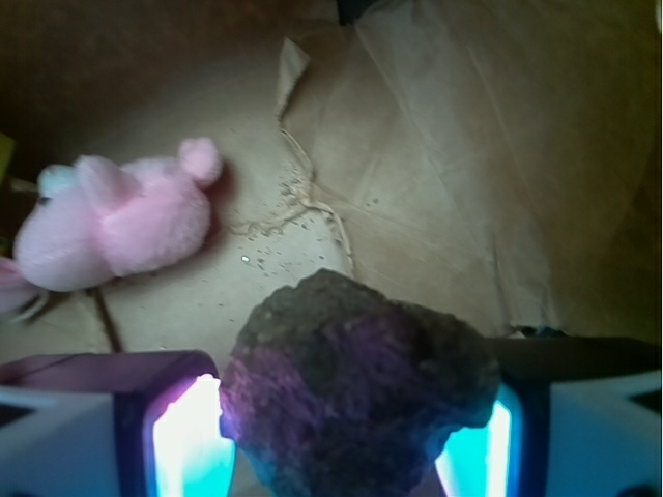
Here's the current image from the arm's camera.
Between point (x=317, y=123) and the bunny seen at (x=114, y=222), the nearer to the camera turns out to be the bunny seen at (x=114, y=222).
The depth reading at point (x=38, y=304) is 5.5in.
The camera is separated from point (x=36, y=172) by 5.8in.
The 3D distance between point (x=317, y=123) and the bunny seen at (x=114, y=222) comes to 3.6in.
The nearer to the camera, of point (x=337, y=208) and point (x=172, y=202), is point (x=172, y=202).
